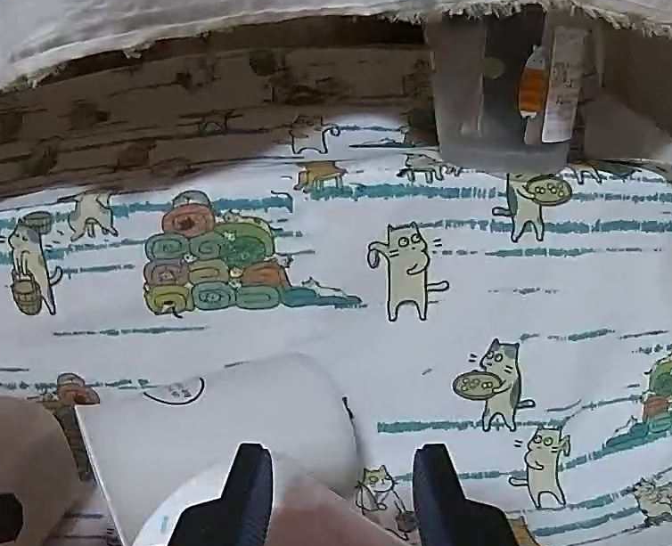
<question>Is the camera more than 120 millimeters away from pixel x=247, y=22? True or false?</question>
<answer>True</answer>
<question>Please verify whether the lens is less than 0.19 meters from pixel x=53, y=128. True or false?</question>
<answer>False</answer>
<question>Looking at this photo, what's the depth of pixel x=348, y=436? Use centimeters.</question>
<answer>23 centimeters</answer>
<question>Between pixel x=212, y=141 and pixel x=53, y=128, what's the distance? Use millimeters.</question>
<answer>146 millimeters</answer>
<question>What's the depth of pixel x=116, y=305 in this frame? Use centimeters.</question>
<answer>27 centimeters</answer>
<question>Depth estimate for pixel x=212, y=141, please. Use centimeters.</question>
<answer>33 centimeters</answer>
